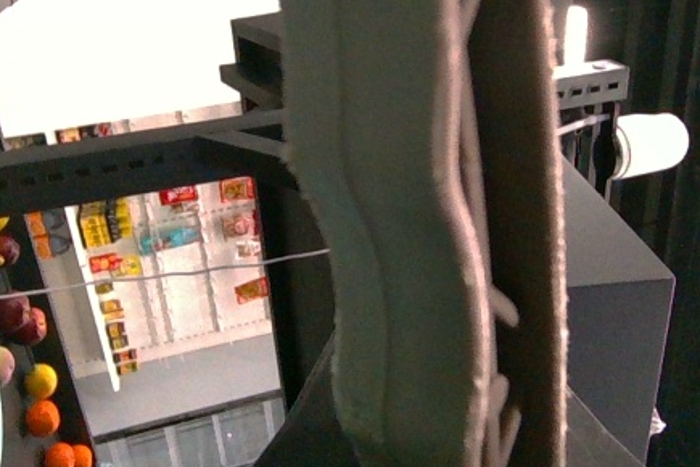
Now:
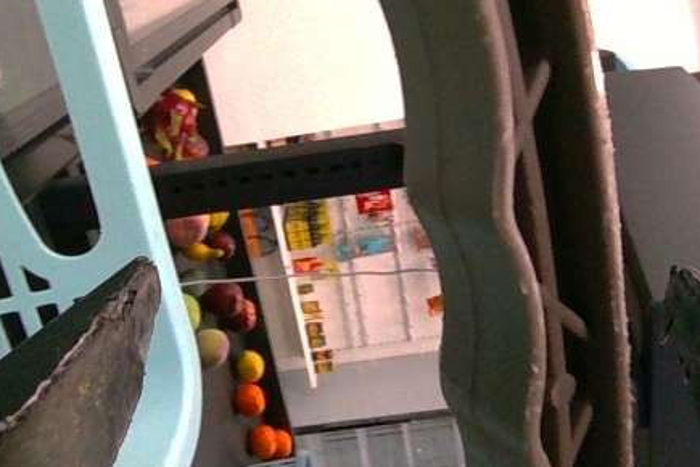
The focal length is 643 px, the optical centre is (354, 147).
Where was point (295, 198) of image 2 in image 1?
[90, 199]
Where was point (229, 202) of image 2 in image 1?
[10, 206]
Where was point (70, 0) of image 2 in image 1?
out of view
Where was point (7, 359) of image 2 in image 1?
on the gripper
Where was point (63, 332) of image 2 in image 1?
on the gripper
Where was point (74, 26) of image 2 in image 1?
out of view
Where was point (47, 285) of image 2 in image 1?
out of view
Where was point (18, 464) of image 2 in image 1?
on the gripper
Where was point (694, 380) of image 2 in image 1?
on the gripper
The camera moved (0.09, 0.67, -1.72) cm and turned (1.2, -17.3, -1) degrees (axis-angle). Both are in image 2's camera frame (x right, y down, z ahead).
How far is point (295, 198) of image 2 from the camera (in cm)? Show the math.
Same point in image 1: (90, 199)
Lens distortion: small
With the camera's turn undone = (90, 199) rotated by (-1.2, 17.3, 1) degrees = (296, 206)
Shift in y = 206 - 198 = 8 px, too small to triangulate
Estimated depth ≈ 69.0 cm
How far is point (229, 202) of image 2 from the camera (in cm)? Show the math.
Same point in image 1: (10, 206)
Lens distortion: small
With the camera's turn undone = (10, 206) rotated by (-1.2, 17.3, 1) degrees = (229, 209)
Shift in y = 209 - 202 = 7 px, too small to triangulate
Estimated depth ≈ 69.1 cm
